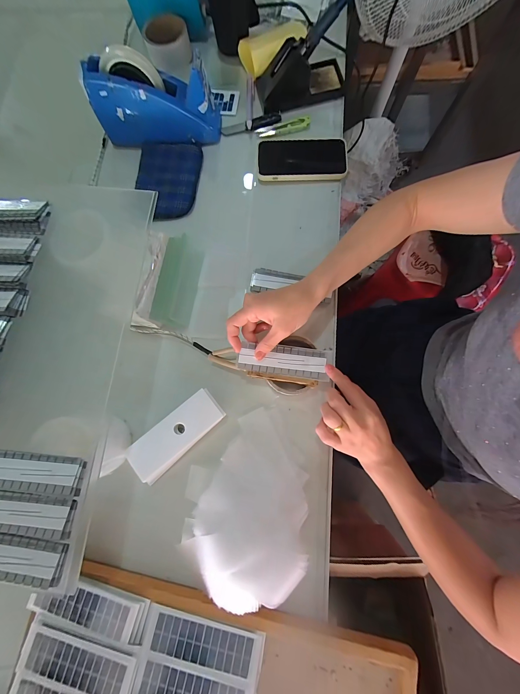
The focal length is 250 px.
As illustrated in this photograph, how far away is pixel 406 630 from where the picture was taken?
0.766 m

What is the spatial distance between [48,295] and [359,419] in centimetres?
45.5

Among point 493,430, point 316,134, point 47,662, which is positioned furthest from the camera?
point 316,134

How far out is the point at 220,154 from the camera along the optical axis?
1.587 feet

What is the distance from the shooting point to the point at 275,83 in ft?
1.542

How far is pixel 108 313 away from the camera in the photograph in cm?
36.9

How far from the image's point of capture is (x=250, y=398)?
15.56 inches

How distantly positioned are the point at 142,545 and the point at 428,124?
6.027 feet

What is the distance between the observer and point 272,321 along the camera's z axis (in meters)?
0.333

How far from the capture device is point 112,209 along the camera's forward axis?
36.5 centimetres

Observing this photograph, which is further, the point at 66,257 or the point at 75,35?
the point at 75,35

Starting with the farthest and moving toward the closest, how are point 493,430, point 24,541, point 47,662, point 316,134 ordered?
point 316,134
point 47,662
point 24,541
point 493,430

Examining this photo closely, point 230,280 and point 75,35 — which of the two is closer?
point 230,280

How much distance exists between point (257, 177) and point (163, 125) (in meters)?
0.194

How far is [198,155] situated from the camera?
18.67 inches

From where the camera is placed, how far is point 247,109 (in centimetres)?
49.5

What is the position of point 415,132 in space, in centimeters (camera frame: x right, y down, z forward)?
(74.1, -101.8, 119.3)

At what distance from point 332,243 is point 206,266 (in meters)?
0.228

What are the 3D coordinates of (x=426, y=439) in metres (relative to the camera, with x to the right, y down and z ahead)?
(0.284, 0.157, 0.426)

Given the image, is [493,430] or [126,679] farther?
[126,679]

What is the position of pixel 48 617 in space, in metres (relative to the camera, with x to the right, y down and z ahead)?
(-0.278, 0.355, 0.329)

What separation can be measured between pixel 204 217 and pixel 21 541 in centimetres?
52.2

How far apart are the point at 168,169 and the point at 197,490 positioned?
567 mm
